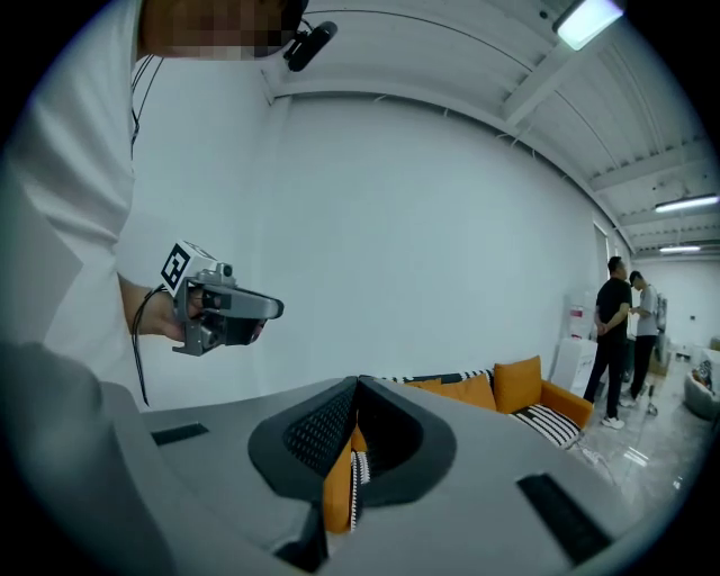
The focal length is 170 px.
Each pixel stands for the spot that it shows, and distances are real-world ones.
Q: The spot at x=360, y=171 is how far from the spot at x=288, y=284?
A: 35 in
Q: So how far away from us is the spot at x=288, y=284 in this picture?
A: 39 in
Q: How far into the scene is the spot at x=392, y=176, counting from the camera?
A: 41 in
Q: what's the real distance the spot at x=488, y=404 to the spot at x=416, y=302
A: 34 in
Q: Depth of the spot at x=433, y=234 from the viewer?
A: 42 in
